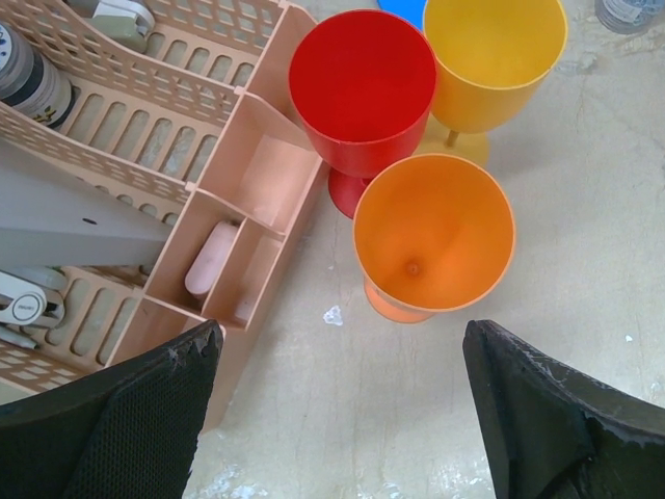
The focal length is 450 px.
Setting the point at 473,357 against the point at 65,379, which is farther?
the point at 65,379

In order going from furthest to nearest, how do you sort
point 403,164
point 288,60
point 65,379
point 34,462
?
point 288,60 > point 65,379 > point 403,164 > point 34,462

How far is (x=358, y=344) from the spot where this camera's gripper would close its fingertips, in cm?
23.3

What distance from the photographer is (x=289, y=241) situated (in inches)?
14.31

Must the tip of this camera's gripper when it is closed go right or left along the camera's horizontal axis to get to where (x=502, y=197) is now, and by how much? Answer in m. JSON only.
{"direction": "right", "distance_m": 0.081}

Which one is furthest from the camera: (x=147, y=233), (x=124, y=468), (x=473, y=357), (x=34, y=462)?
(x=147, y=233)

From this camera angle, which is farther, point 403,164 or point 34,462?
point 403,164

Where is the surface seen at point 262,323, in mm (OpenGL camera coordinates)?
(-58, -62, -379)

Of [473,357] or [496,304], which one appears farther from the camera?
[496,304]

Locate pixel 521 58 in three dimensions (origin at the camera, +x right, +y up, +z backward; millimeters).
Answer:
(126, 128, -287)

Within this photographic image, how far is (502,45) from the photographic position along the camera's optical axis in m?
0.295

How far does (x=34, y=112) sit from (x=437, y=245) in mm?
363

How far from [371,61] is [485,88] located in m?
0.072

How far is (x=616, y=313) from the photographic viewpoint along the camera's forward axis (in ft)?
1.187

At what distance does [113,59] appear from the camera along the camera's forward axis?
1.230 ft

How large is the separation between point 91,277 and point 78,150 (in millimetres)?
110

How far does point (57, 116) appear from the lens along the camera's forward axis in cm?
42.9

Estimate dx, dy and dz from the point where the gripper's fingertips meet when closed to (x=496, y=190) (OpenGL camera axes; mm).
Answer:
(79, 57, -79)

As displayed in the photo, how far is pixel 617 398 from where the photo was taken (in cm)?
8.0

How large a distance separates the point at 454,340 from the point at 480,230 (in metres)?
0.144

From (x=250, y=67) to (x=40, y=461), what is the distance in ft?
1.384

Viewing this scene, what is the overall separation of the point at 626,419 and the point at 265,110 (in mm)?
323

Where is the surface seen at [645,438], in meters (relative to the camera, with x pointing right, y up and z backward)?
(0.042, -0.025, -0.055)

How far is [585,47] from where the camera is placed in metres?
0.419

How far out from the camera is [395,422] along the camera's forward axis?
359mm

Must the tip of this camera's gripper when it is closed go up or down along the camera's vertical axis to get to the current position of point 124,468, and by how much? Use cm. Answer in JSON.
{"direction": "down", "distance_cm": 1.7}

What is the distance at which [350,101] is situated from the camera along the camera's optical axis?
11.06 inches
